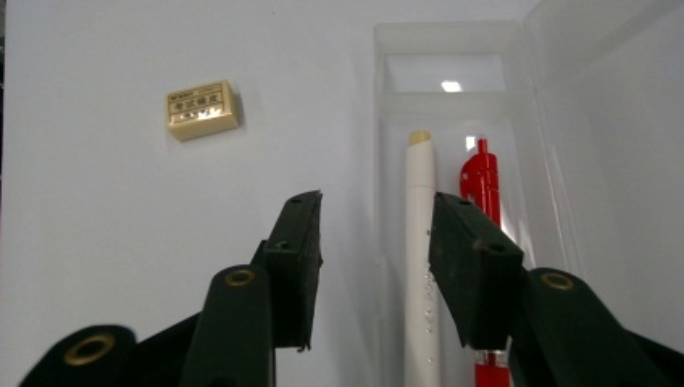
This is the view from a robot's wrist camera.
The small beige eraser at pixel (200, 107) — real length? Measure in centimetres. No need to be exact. 3 cm
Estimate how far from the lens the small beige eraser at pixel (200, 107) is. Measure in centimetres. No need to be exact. 17 cm
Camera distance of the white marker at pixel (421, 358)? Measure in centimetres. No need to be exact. 14 cm
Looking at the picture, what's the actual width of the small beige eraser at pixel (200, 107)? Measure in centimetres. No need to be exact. 2 cm
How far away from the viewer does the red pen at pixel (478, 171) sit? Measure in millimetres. 153 mm
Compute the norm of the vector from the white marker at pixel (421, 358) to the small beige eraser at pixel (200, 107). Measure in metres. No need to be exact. 0.15 m
